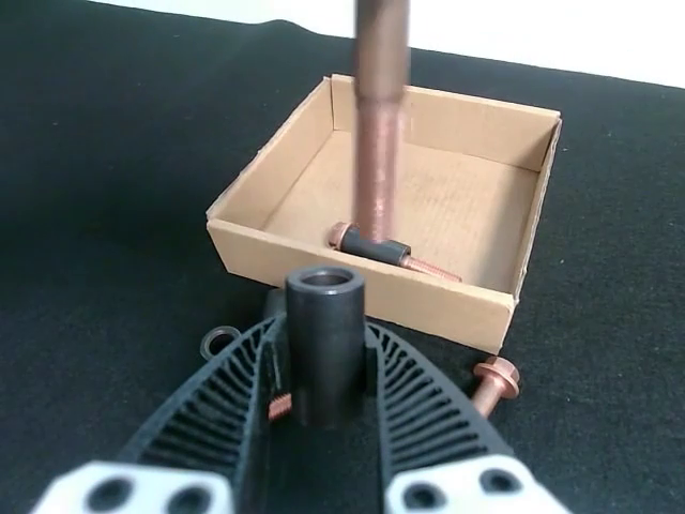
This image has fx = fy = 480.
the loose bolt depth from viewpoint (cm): 21
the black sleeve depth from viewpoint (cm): 11
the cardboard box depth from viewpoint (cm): 24
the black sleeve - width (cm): 2
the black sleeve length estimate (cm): 4
